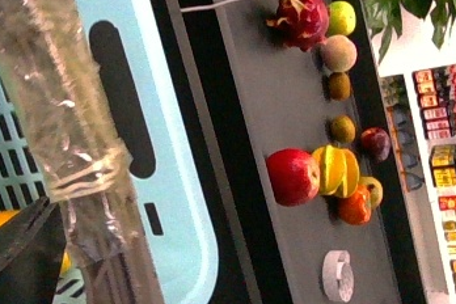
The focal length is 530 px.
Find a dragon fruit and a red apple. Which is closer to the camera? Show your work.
Dragon fruit: pixel (300, 19), depth ≈ 94.6 cm
Red apple: pixel (292, 168), depth ≈ 85.8 cm
Depths: 85.8 < 94.6
Closer: red apple
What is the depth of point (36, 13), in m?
0.10
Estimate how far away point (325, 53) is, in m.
1.17
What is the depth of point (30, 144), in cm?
9.8
